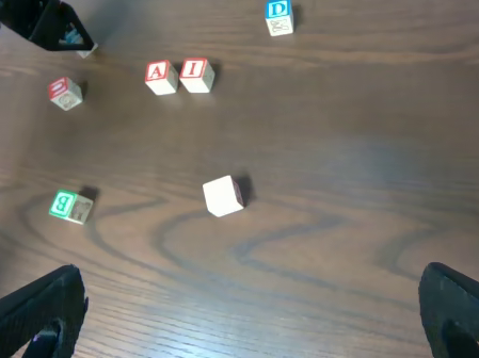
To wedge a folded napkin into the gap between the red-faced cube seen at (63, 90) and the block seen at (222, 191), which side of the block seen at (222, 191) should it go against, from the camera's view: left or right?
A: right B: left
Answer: B: left
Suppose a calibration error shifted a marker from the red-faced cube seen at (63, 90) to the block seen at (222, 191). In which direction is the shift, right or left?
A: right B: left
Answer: A: right
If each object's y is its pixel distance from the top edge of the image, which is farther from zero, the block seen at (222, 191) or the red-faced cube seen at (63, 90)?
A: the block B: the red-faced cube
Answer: A: the block
